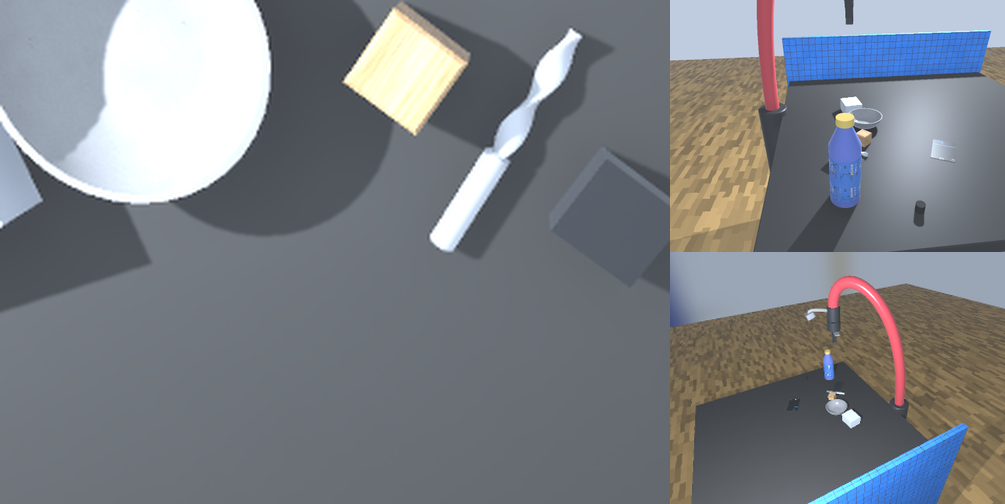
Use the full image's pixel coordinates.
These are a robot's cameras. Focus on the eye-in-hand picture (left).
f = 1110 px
Depth estimate for the spot at pixel (631, 176), please. (Unit: inches)
Answer: Approximately 15.6 in.
I want to know how far the block @ (616, 217) is from the cube @ (407, 67). (Unit: inches)
Answer: ~3.7 in
Where along the depth axis is the cube @ (407, 67), counting from the camera in inches?
Answer: Maybe 15.4 in.
What's the z-distance of the bowl @ (122, 51) from the camera in inches?
Answer: Depth: 17.0 in.
What's the camera's distance to the spot at pixel (258, 215) in inches?
Answer: Somewhere near 17.5 in.
From the camera's point of view, which is nearer: the block @ (616, 217) or the spot at pixel (22, 372)?
Answer: That would be the block @ (616, 217).
